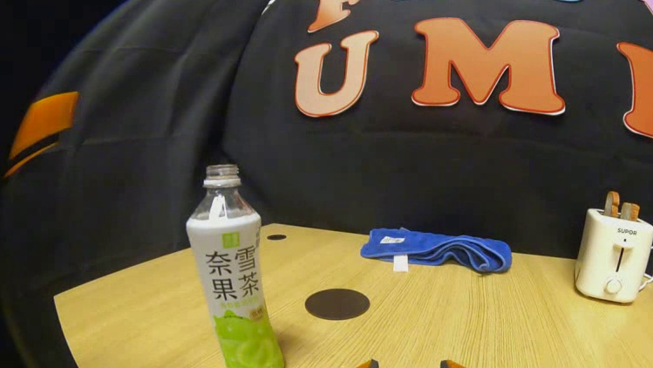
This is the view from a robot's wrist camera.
- Seen from the camera, which is farther off, the folded blue towel near column 438, row 249 or the round dark coaster near column 338, row 303?
- The folded blue towel.
- what is distance between the folded blue towel near column 438, row 249 and the white toaster near column 615, row 255
- Around 334 mm.
- How far is the wooden table near column 543, row 339 from where the picture was taken?
- Around 187 mm.
- Could you figure out which of the white toaster near column 615, row 255 and the spot at column 498, row 153 is farther away?
- The spot at column 498, row 153.
- Depth estimate for the spot at column 569, row 209, please.
- Around 411 mm.
- distance camera the spot at column 498, row 323
- Around 242 mm.
